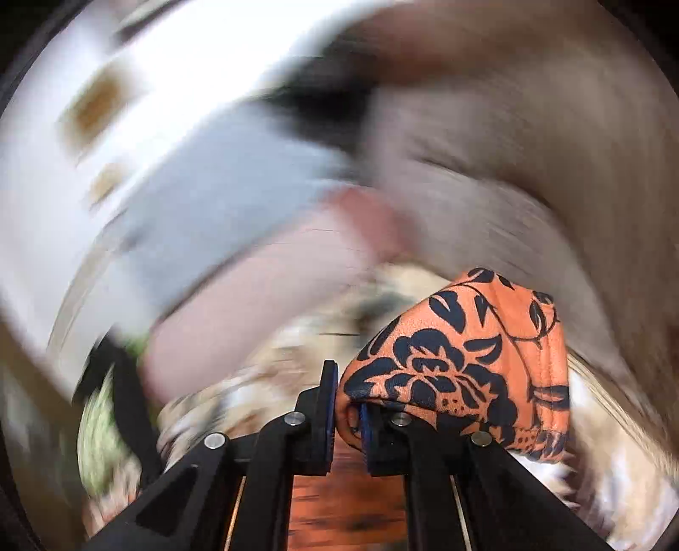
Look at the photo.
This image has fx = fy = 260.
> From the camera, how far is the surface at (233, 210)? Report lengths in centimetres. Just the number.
57.6
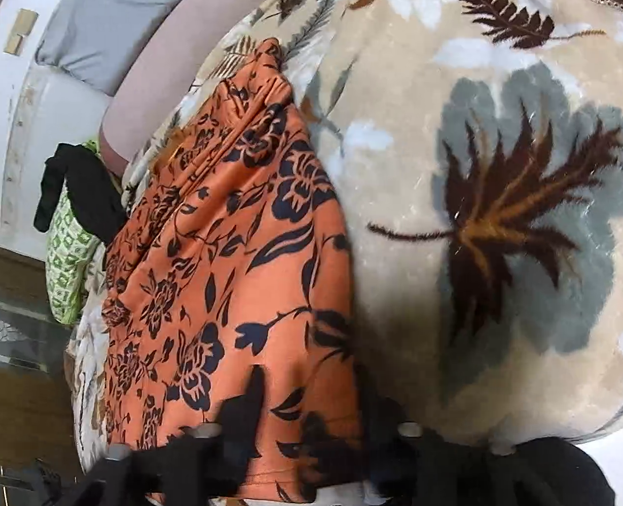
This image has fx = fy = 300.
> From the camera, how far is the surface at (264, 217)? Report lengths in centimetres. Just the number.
19.6
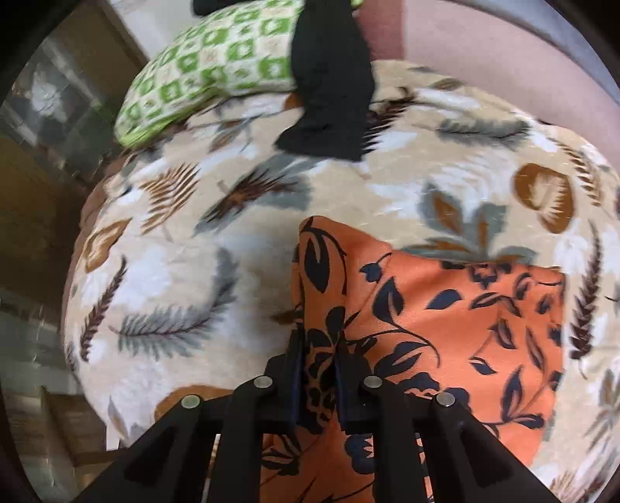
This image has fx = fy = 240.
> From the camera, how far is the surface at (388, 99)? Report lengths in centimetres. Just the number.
27.3
